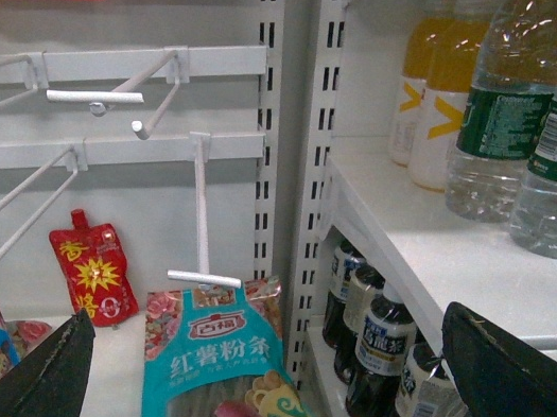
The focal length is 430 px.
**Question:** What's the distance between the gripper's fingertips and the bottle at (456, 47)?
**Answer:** 15.7 in

